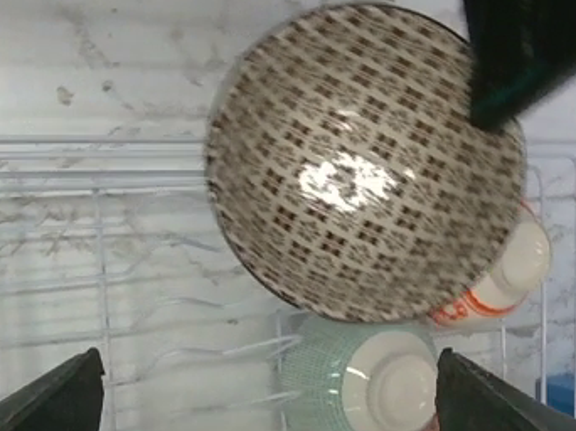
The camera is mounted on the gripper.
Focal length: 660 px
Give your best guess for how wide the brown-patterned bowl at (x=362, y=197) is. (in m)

My estimate is 0.102 m.

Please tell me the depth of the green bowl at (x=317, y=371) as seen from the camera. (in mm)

Roughly 397 mm.

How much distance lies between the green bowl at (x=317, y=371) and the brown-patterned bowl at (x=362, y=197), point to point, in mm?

They're about 196 mm apart.

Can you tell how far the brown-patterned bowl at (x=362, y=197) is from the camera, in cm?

21.8 cm, roughly.

